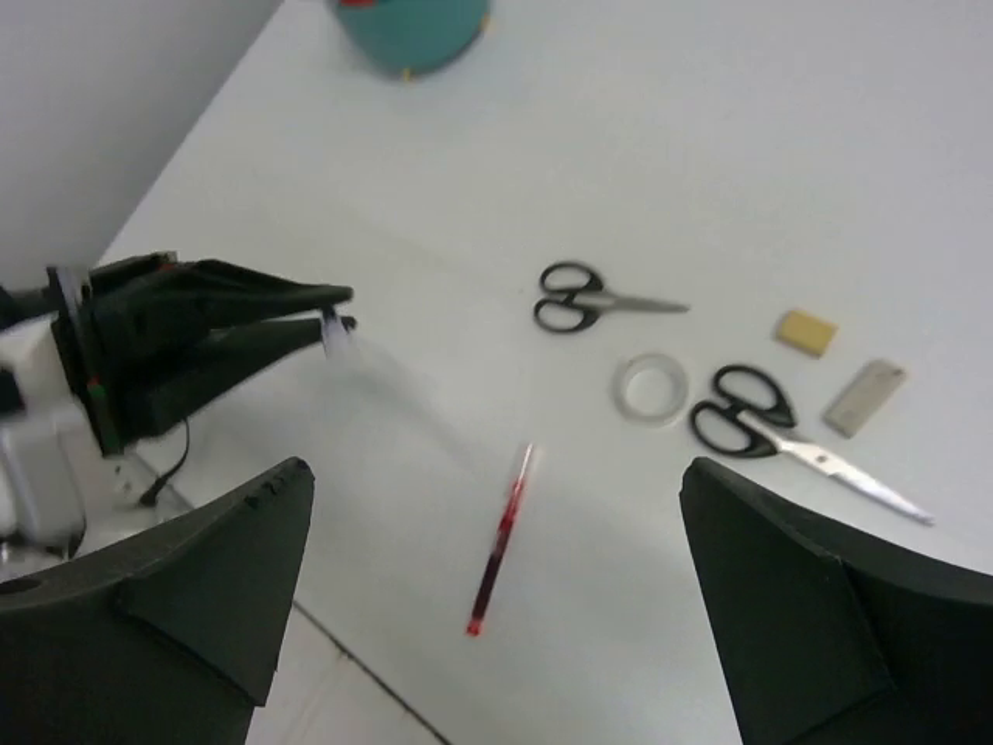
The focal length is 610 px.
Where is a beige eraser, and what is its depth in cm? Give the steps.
Location: (801, 329)
Opposite edges: (782, 320), (829, 343)
Span in the image = √((829 − 782)² + (343 − 320)²) = 52 px
Physical span ≈ 3.4 cm
Distance = focal length × physical span / span in the image = 610 × 3.4 / 52 = 39.9 cm
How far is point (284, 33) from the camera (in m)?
0.669
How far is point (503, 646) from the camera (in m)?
0.421
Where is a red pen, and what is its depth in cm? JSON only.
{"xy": [474, 629], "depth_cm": 42.4}
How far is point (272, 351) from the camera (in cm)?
29.4
